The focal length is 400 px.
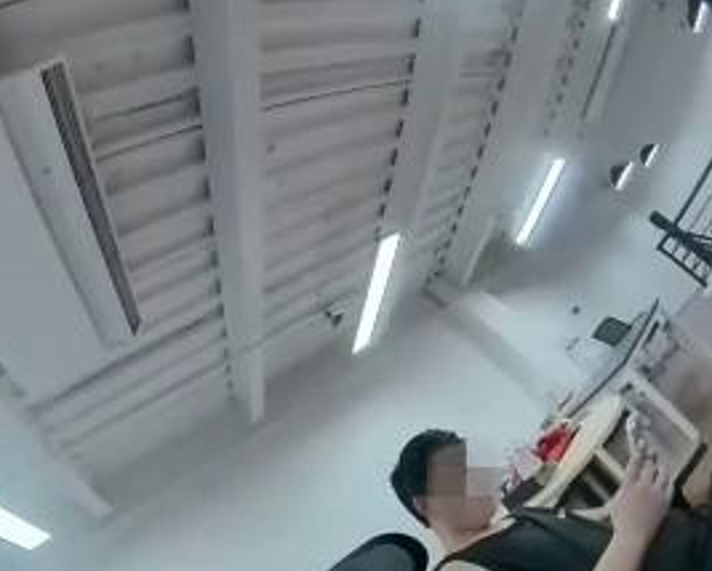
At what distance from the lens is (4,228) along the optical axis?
108.7 cm

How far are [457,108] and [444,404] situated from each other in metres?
2.812

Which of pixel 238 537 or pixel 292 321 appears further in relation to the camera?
pixel 292 321

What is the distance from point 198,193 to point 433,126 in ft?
5.931

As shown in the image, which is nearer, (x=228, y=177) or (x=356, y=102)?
(x=228, y=177)

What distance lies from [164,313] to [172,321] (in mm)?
114

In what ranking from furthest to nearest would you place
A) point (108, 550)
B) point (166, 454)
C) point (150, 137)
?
point (166, 454) > point (108, 550) > point (150, 137)

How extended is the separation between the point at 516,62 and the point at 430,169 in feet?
5.301

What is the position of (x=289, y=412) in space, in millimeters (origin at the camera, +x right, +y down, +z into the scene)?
(-622, 1229, 3752)

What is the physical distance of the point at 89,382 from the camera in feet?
7.057

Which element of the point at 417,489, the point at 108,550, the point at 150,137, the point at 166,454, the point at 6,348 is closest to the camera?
the point at 417,489

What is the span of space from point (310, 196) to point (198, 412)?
215.1 cm

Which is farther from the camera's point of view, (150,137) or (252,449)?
(252,449)

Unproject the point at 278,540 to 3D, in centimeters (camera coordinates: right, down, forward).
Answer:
(-55.8, 209.6, 285.1)

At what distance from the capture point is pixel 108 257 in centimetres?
152.4

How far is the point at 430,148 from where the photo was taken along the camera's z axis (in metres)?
3.135

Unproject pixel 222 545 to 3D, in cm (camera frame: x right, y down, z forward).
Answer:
(-101.5, 212.4, 270.7)

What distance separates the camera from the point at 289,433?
3593 millimetres

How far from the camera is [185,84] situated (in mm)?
1719

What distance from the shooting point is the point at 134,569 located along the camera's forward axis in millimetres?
2360

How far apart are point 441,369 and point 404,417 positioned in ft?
2.640

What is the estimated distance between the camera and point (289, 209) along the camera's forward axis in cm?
275.9

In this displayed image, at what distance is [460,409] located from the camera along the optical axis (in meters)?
4.166
